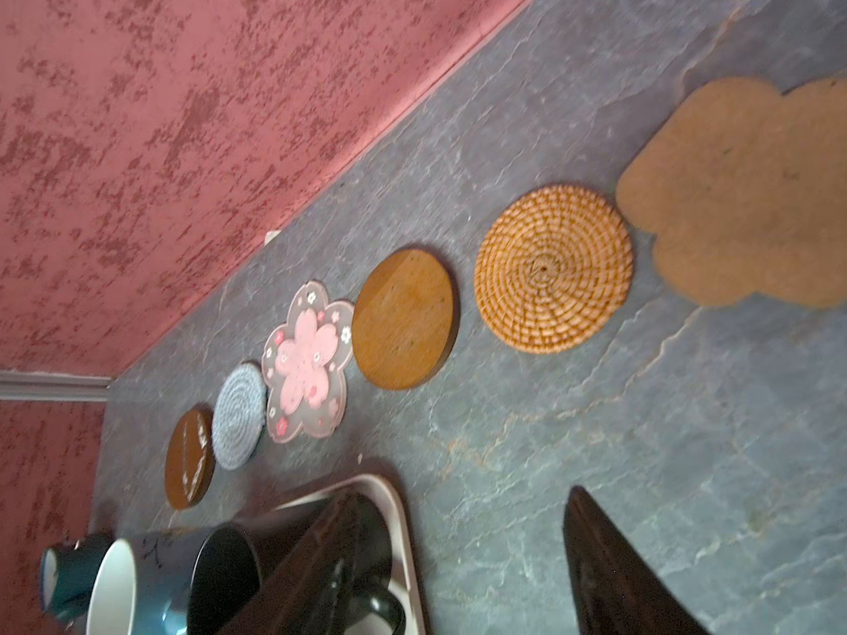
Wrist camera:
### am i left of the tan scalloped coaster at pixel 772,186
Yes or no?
yes

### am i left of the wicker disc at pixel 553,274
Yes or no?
yes

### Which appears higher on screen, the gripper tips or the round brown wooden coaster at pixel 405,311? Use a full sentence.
In the photo, the round brown wooden coaster at pixel 405,311 appears higher than the gripper tips.

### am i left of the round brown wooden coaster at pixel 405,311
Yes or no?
no

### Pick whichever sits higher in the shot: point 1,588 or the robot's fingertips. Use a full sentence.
The robot's fingertips are higher in the shot.

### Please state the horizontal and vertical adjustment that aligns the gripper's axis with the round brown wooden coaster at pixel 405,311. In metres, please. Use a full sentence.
To line the gripper up with the round brown wooden coaster at pixel 405,311 in its own frame, it should move 0.045 m left and 0.043 m down.

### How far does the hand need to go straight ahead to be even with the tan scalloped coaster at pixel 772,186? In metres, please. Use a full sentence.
Measured along the approach axis, the fingertips are short of the tan scalloped coaster at pixel 772,186 by 0.126 m.

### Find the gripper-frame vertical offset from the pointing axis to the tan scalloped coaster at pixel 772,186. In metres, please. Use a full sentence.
In the end effector's frame, the vertical correction needed to align with the tan scalloped coaster at pixel 772,186 is 0.060 m up.

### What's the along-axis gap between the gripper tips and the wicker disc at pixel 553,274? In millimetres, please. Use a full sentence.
The fingertips would come level with the wicker disc at pixel 553,274 after a forward move of 157 mm.

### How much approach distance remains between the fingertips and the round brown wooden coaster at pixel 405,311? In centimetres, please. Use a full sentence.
The gripper's remaining advance to be level with the round brown wooden coaster at pixel 405,311 is 19.8 cm.

